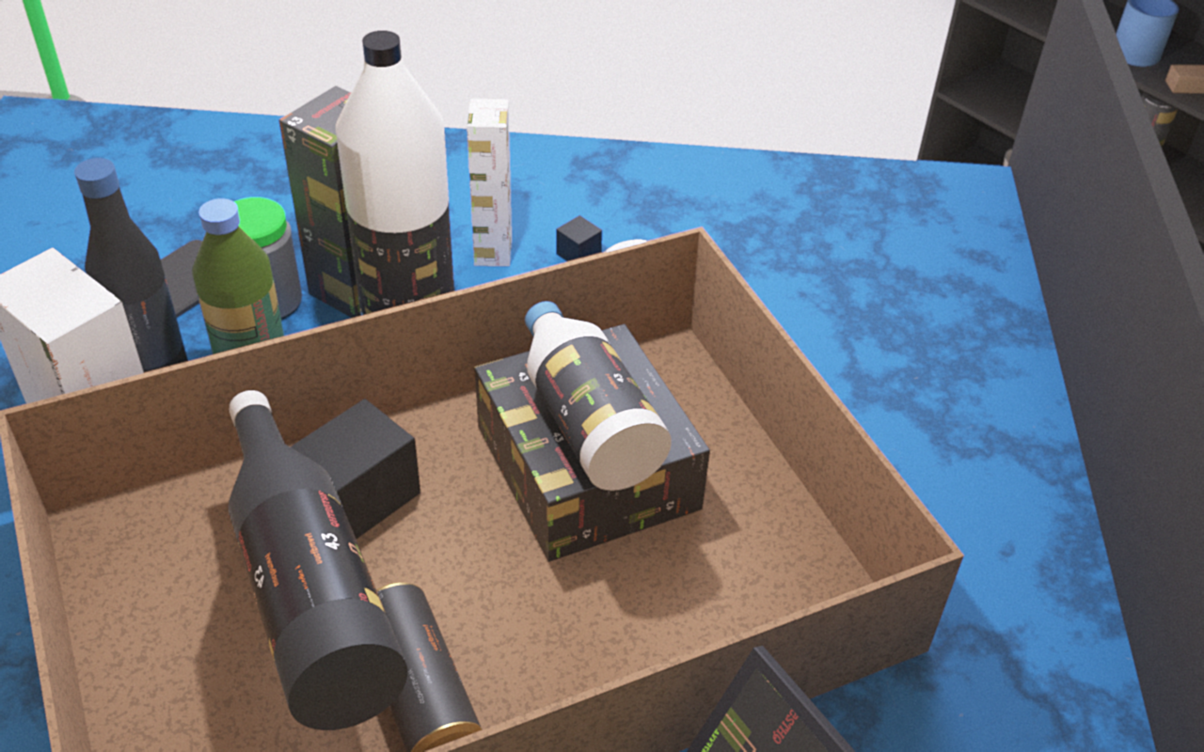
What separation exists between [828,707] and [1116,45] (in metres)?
0.67

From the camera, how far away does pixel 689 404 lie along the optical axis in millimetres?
1162

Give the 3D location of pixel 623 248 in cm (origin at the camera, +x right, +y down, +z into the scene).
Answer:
(1.9, -11.2, 113.2)

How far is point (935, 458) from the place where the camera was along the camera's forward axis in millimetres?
1128

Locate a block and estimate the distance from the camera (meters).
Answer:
[578,239], 1.278 meters

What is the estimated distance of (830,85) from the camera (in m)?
3.12

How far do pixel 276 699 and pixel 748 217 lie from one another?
70.7cm

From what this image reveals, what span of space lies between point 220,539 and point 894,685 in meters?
0.54

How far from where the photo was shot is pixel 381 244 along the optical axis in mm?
1094

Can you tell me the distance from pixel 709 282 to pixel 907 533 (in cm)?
31.6

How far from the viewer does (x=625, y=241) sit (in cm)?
133.1

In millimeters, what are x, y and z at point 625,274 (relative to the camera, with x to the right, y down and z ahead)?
(21, -91, 1149)

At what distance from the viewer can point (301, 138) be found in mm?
1111

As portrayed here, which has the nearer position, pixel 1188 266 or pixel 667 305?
pixel 1188 266

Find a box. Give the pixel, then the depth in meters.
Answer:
[490,181], 1.222 meters

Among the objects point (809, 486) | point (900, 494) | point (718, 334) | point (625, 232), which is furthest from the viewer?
point (625, 232)

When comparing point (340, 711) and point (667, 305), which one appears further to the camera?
point (667, 305)

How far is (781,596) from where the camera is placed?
39.96 inches

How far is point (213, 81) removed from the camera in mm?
3050
